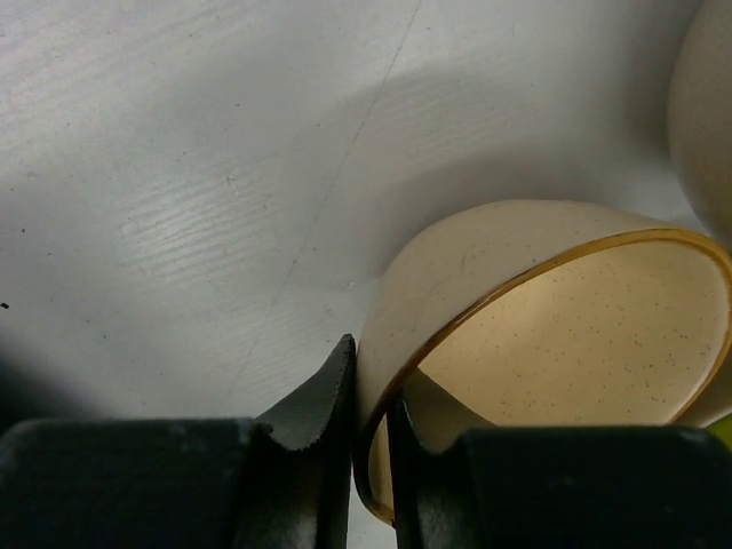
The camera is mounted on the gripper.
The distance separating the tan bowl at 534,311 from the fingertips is 6.2 centimeters.
